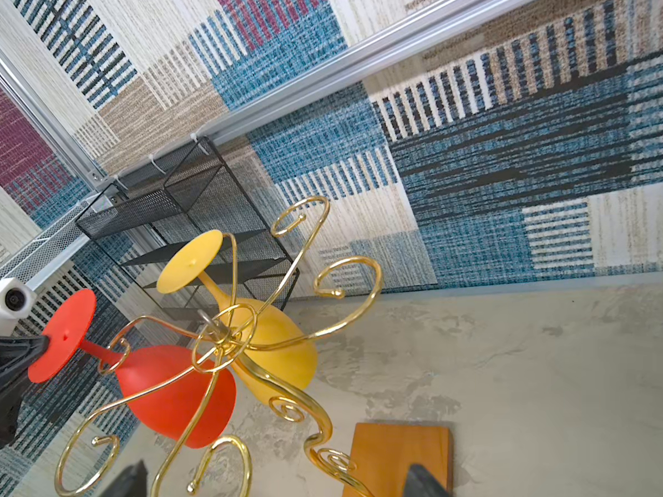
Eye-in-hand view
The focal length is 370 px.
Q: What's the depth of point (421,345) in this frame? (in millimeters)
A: About 594 mm.
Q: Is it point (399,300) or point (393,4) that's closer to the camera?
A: Point (393,4).
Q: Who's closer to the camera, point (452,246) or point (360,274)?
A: Point (452,246).
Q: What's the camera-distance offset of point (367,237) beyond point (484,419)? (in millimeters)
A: About 211 mm.
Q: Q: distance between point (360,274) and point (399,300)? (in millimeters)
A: About 95 mm.
